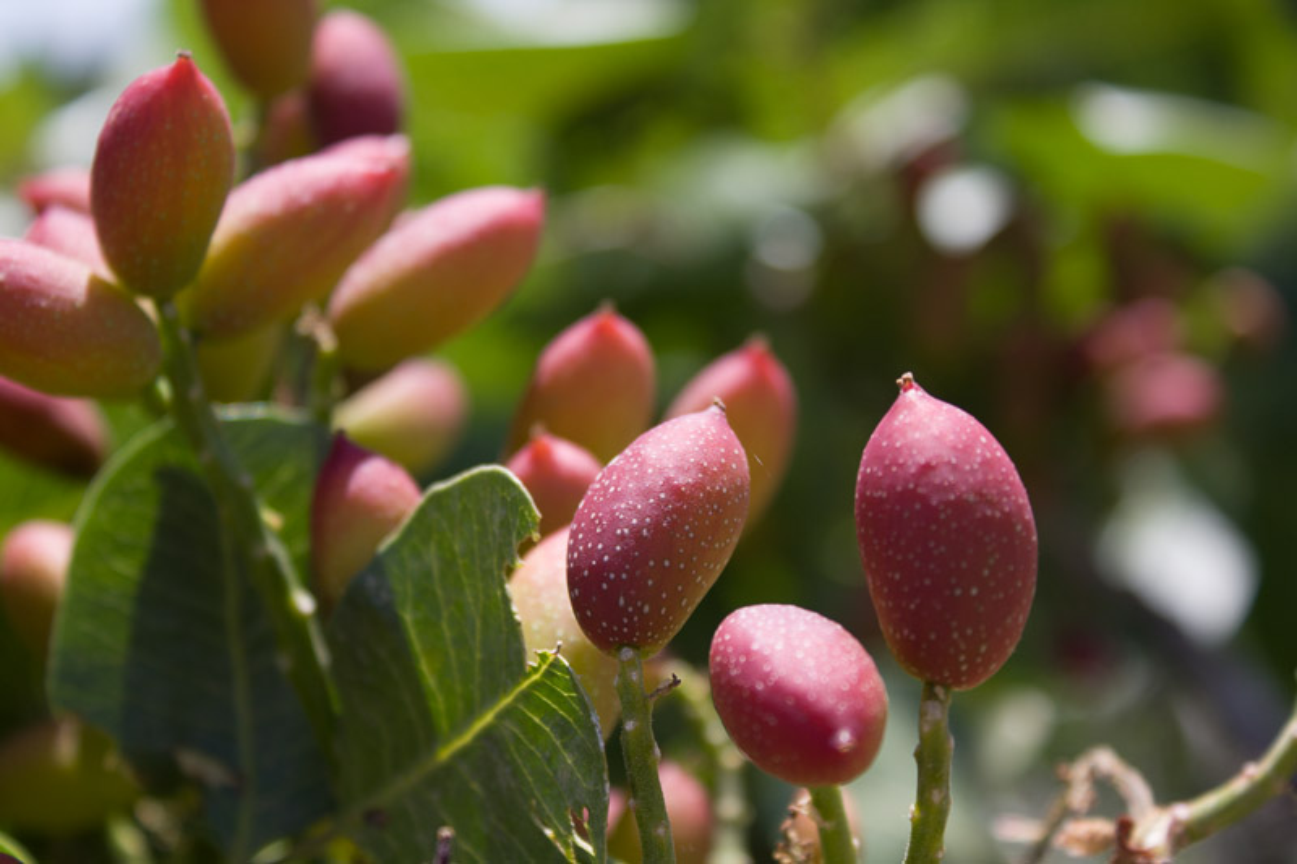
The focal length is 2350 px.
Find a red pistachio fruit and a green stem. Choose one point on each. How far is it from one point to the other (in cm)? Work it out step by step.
Red pistachio fruit: at (944, 542), depth ≈ 16.6 cm
Green stem: at (252, 535), depth ≈ 19.5 cm
Offset across the image ≈ 5.4 cm
Depth offset = 19.5 − 16.6 = 2.9 cm
Distance = √(offset across the image² + depth offset²) = √(5.4² + 2.9²) = 6.1 cm
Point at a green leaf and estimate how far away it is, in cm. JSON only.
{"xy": [193, 628], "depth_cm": 21.2}
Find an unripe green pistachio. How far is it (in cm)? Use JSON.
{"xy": [162, 179], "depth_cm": 18.8}
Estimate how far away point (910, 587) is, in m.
0.17
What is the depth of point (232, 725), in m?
0.21
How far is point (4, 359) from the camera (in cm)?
18.7
